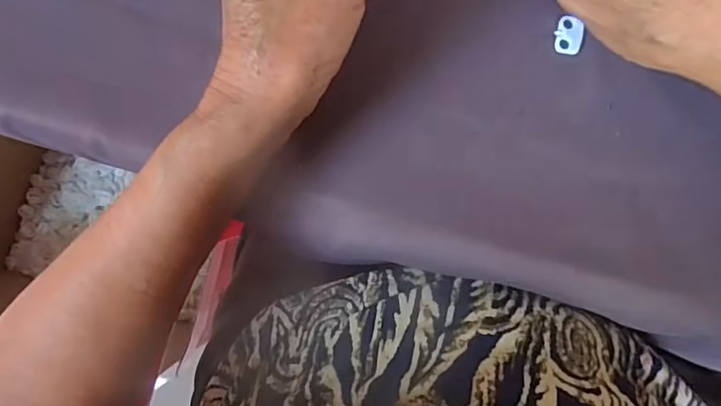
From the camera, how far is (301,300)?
0.306 m

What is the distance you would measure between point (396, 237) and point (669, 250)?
0.428 feet

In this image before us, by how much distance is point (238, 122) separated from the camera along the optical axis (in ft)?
0.698

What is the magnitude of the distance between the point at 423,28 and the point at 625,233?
14.2 centimetres

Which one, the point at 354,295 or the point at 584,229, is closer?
the point at 584,229

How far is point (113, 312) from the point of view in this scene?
23.1 cm

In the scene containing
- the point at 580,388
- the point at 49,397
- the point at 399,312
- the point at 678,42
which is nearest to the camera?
the point at 678,42

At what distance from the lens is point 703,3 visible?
0.195 metres

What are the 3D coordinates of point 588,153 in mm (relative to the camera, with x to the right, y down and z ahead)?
(111, -24, 266)

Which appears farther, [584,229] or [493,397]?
[584,229]

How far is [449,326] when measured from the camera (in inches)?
10.64

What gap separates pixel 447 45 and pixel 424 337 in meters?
0.148

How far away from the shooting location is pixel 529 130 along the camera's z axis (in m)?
0.272

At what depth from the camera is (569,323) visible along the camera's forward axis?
276mm

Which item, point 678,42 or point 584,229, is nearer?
point 678,42

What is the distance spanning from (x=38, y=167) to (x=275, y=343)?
0.666 meters

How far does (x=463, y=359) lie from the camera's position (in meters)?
0.256

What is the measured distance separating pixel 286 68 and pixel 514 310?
167 millimetres

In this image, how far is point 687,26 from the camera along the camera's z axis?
0.656ft

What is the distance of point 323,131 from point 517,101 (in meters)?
0.099

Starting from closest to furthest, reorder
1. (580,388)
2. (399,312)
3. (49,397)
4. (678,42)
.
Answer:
(678,42) → (49,397) → (580,388) → (399,312)

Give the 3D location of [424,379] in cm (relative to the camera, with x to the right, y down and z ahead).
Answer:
(3.0, 8.3, 24.9)

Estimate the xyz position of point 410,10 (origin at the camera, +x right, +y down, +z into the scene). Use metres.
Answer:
(0.025, -0.098, 0.274)
